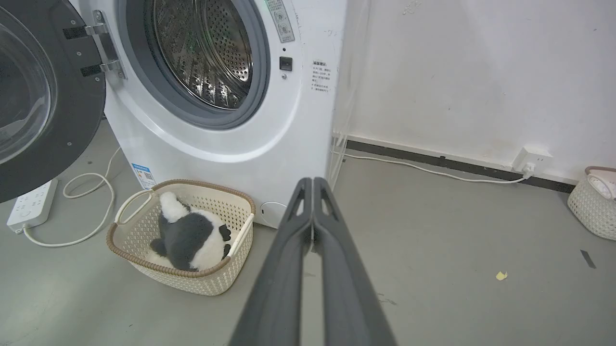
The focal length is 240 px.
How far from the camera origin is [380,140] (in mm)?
1004

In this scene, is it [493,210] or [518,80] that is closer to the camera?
[518,80]

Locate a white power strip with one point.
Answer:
(29,209)

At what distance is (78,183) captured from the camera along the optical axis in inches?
33.25

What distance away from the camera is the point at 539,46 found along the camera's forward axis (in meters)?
0.669

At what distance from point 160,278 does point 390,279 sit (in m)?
0.552

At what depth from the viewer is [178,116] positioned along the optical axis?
0.561 meters

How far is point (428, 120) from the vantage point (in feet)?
2.945

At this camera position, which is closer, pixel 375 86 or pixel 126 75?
pixel 126 75

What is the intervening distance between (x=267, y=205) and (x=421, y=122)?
67.9cm

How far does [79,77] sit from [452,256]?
1009mm

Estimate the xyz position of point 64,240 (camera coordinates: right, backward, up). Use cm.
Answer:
(-70.2, -65.4, -20.3)

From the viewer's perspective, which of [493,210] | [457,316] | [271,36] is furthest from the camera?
[493,210]

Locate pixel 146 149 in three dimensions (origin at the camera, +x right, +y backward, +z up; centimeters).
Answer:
(-44.0, -64.4, 6.0)

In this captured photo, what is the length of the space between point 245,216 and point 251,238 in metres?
0.066

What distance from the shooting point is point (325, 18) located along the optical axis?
1.095ft

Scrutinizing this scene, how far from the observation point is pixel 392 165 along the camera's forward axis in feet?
3.275

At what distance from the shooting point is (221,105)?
1.848 ft
